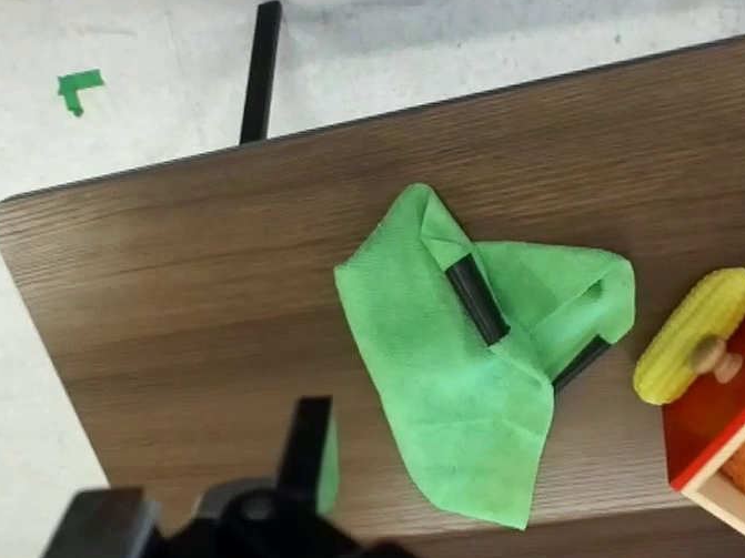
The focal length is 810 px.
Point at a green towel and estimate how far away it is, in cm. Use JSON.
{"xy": [466, 399], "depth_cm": 47.7}
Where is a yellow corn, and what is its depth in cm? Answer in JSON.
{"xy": [700, 334], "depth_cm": 44.3}
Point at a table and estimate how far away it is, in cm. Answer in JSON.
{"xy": [189, 256], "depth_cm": 50.9}
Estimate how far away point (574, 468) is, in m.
0.53
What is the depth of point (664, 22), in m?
1.04
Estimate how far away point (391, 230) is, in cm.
45.1
